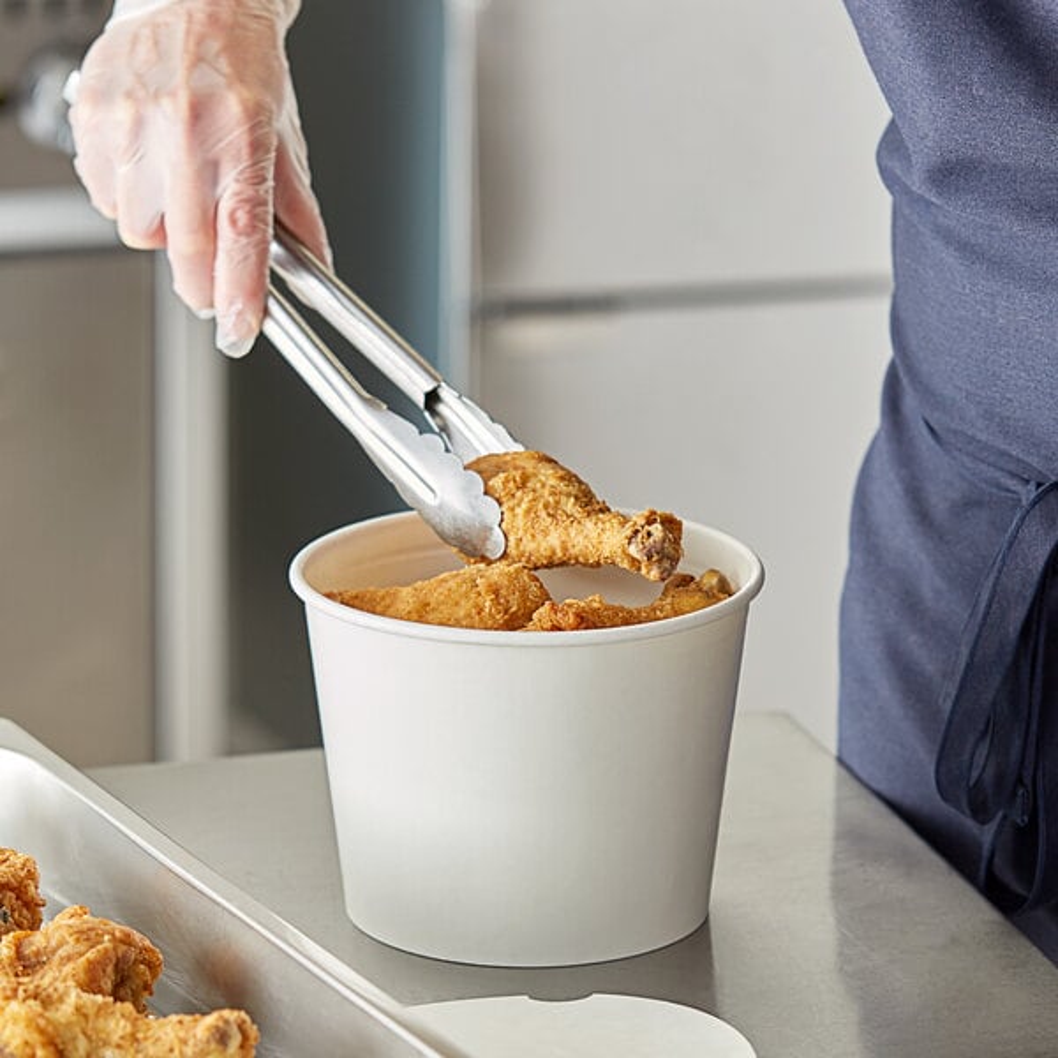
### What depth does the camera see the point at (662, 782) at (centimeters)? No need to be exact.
The camera is 135 centimeters from the point at (662, 782).

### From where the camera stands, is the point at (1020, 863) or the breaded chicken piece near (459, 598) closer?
Going with the breaded chicken piece near (459, 598).

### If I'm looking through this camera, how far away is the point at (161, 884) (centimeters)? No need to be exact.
Roughly 127 centimeters from the viewpoint.

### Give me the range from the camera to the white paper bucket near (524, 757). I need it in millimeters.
The white paper bucket near (524, 757) sits about 1318 millimeters away.

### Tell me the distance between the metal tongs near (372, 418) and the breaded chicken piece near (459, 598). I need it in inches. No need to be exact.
About 4 inches.

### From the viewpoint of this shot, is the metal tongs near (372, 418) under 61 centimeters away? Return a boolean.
false

